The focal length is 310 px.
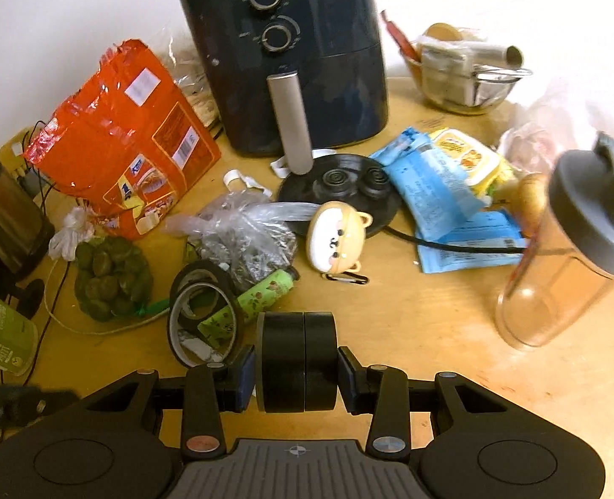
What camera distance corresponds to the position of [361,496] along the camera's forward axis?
1.59 inches

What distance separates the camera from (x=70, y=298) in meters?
0.368

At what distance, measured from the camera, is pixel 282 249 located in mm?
324

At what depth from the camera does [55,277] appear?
404 mm

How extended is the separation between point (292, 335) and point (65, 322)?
403 mm

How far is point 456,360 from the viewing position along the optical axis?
0.247 metres

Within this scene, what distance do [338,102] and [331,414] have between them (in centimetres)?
36.0

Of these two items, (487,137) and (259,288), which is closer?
(259,288)

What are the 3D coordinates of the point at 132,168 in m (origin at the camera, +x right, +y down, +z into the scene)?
(-0.206, -0.101, 0.330)

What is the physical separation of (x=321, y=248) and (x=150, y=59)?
0.327 m

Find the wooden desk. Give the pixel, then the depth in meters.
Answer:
[447,320], 0.271 meters

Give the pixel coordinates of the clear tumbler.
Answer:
(566, 260)

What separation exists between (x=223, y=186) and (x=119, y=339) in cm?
25.2

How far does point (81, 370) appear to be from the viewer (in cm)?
29.6

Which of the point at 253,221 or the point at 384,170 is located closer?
the point at 253,221

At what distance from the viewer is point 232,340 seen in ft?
0.870

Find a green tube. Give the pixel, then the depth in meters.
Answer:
(254, 299), 0.290 meters

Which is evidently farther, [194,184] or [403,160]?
[194,184]

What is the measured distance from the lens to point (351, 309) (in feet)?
0.968

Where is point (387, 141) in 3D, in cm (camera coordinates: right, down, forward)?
(12.0, -16.3, 44.5)
